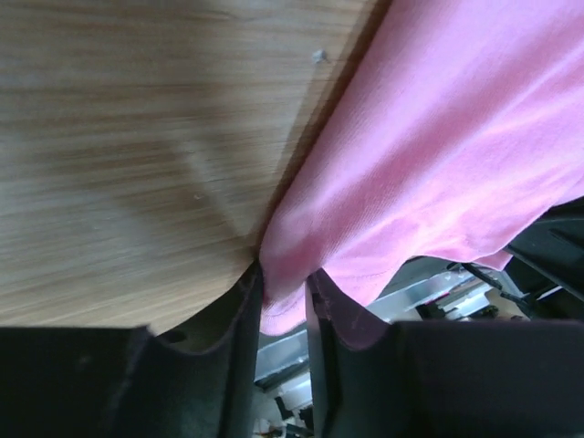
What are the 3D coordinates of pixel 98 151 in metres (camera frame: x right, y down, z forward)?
(-0.034, -0.012, 0.063)

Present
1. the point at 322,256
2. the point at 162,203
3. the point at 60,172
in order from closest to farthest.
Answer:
the point at 60,172 → the point at 162,203 → the point at 322,256

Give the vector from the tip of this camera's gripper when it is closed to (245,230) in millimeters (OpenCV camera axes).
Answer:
(-12, -15, -34)

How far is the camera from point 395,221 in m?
0.156

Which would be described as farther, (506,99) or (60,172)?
(506,99)

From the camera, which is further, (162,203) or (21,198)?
(162,203)

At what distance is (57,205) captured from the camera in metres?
0.069

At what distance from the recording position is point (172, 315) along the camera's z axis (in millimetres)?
159

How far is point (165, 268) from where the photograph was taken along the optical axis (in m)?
0.116

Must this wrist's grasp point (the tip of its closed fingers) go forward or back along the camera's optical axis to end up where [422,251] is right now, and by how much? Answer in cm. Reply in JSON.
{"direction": "forward", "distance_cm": 4.8}

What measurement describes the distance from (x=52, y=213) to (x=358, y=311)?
7.1 centimetres

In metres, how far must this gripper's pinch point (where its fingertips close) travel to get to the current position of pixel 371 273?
0.052

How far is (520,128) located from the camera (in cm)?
12.4

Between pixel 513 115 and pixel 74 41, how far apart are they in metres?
0.121

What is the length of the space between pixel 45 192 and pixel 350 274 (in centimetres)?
13.2

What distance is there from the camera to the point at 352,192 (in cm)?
11.2

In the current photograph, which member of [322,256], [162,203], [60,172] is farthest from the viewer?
[322,256]

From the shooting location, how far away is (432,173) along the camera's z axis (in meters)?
0.115

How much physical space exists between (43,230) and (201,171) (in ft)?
0.114

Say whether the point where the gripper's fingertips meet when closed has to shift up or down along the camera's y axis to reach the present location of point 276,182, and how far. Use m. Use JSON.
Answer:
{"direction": "up", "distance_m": 0.029}

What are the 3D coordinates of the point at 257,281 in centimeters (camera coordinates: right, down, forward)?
(-1.1, 2.0, 11.8)

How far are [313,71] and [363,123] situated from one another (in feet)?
0.076

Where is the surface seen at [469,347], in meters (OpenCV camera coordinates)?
(0.016, 0.012, 0.033)

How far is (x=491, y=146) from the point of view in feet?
0.415

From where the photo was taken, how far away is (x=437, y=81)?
8.5cm
